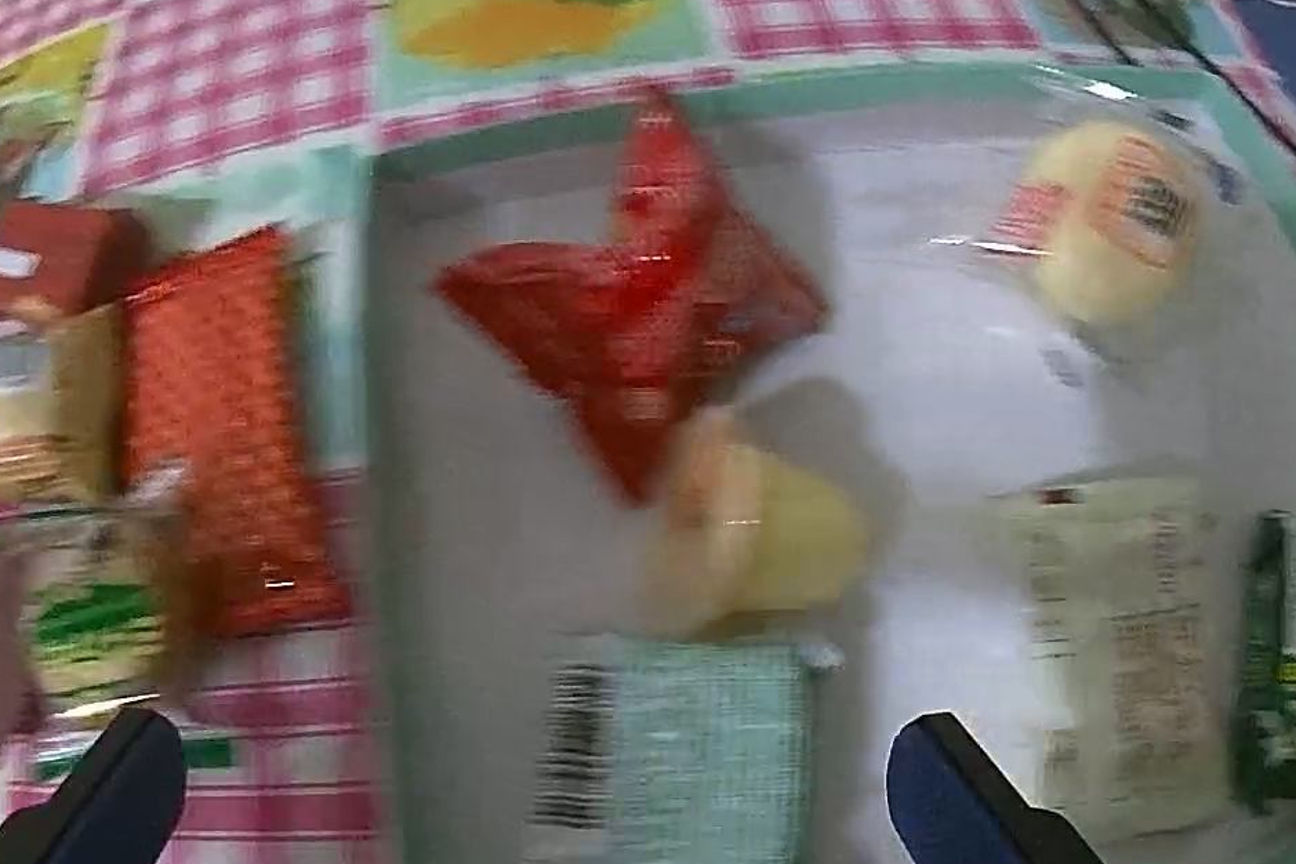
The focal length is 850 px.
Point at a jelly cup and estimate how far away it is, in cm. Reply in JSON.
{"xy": [757, 537], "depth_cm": 16.0}
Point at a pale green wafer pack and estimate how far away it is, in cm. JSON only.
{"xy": [688, 772], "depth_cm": 15.4}
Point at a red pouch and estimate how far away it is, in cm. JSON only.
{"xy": [639, 323], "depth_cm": 17.5}
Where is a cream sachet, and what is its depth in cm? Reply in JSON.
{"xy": [1122, 654], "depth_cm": 15.2}
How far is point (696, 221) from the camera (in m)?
0.17
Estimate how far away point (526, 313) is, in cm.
18.5
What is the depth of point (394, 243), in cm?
23.3
